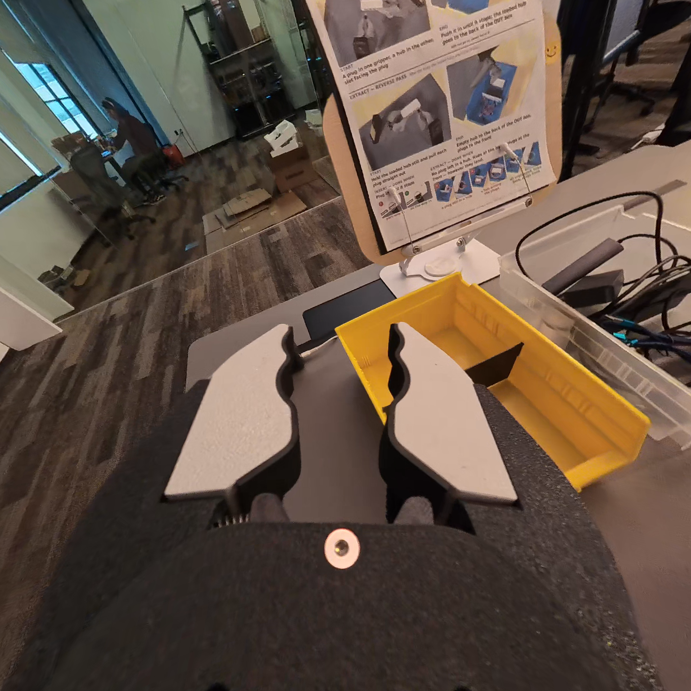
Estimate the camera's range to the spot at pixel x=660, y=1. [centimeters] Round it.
212 centimeters
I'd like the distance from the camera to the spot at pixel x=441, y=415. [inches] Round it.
3 inches
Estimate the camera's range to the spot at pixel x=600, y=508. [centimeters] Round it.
31 centimeters
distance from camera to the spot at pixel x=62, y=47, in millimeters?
4535 millimeters
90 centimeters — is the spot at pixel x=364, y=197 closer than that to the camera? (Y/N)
Y
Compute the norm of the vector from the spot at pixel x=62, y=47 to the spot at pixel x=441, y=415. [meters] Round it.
7.85 meters
